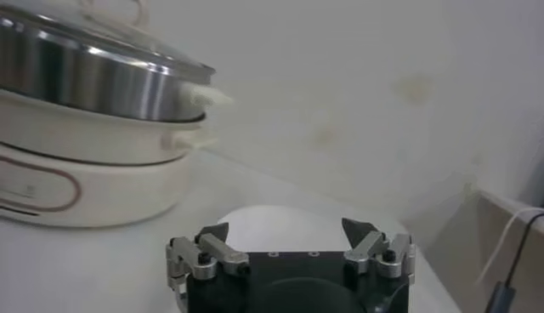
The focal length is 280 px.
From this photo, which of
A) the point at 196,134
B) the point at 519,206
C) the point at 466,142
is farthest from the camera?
the point at 466,142

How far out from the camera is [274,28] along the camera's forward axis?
0.67 meters

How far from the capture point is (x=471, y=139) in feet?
2.21

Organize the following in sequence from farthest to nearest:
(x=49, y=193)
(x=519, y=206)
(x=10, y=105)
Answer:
(x=519, y=206) > (x=49, y=193) > (x=10, y=105)

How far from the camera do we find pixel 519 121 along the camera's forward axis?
0.65 m

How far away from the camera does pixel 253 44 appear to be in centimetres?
68.3

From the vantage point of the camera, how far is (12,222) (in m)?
0.32

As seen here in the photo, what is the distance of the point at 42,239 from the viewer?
0.31 m

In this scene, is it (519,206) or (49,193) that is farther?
(519,206)

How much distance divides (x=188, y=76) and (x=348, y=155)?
48.3cm

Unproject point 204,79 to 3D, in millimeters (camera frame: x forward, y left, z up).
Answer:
(375, 94, 110)

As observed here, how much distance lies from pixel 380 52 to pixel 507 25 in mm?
273

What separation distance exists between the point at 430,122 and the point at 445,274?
0.42 m

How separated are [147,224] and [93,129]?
0.511ft

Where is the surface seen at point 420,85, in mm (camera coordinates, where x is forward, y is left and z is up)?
(658, -346, 180)

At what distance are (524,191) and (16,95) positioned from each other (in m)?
0.97

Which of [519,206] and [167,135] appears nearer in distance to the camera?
[167,135]

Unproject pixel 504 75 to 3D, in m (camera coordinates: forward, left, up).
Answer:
(0.634, -0.527, 0.198)

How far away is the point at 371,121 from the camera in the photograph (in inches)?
27.10

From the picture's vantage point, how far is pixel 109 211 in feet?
1.11

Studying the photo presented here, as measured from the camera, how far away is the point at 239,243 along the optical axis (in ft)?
1.29

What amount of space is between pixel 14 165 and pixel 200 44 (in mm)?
517

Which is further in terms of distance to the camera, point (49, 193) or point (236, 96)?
point (236, 96)
